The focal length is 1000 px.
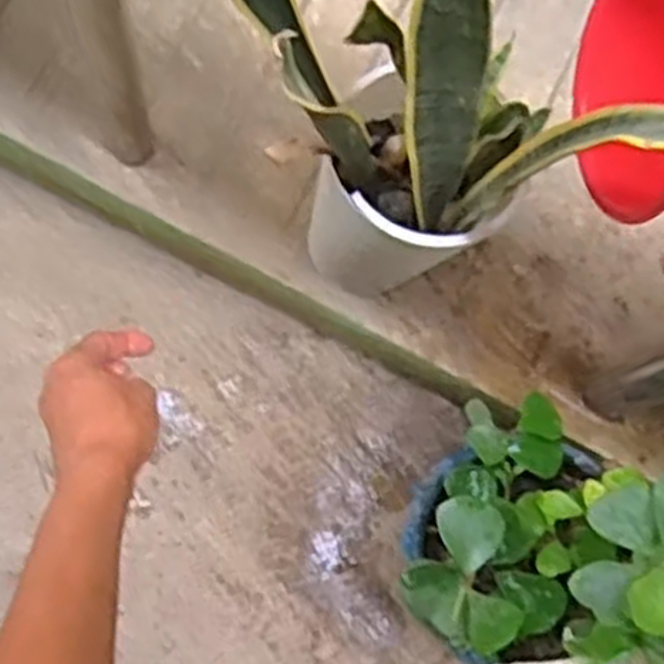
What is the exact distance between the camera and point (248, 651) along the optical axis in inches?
46.28

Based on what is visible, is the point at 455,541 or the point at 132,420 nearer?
the point at 132,420

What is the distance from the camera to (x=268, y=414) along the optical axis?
4.071 feet

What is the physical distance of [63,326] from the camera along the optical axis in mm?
1235

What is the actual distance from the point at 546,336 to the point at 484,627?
1.231 feet

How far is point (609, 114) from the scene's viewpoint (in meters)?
0.591

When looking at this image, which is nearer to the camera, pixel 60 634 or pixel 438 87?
pixel 60 634

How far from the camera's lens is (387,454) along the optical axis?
124.4cm

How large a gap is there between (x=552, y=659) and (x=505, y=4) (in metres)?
0.739

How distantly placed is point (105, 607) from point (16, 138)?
789 millimetres

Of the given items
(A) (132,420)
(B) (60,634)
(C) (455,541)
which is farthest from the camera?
(C) (455,541)

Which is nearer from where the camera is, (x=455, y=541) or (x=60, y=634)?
(x=60, y=634)

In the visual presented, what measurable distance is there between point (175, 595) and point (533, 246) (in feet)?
1.899

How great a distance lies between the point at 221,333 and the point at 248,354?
4.3 cm

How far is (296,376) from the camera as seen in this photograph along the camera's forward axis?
4.102 feet

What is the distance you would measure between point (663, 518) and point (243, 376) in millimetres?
610

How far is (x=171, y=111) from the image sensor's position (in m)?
1.128

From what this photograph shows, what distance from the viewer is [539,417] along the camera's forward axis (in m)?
1.071

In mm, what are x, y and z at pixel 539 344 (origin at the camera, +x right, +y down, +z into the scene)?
(225, 13, 1157)

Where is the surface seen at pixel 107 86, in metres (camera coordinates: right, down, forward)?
(-0.211, -0.231, 0.907)

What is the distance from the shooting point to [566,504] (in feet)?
3.173

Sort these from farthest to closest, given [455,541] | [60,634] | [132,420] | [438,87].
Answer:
[455,541], [438,87], [132,420], [60,634]

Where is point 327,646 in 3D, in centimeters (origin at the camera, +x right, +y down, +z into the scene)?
(-0.9, 36.6, 119.3)
